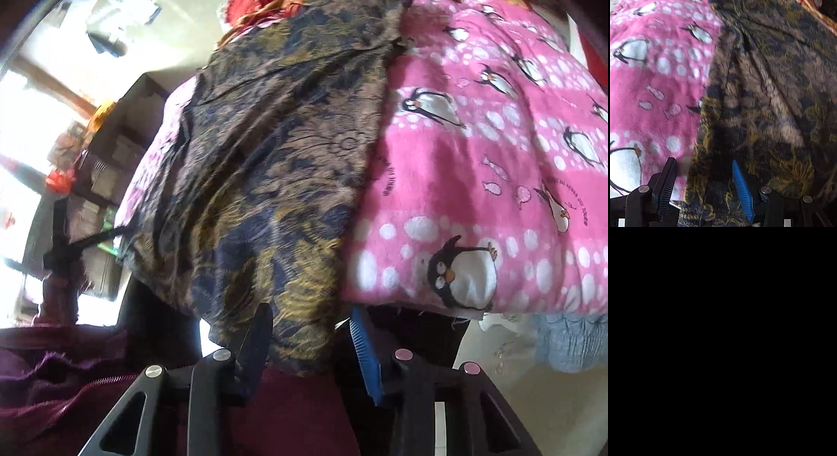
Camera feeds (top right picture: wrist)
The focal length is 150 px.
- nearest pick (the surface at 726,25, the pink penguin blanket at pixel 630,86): the pink penguin blanket at pixel 630,86
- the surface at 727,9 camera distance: 24.9 centimeters
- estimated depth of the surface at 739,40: 21.5 centimeters
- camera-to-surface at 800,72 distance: 24.2 centimeters
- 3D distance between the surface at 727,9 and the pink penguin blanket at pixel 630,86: 25.1 centimeters
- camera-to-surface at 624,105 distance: 11.5 centimeters
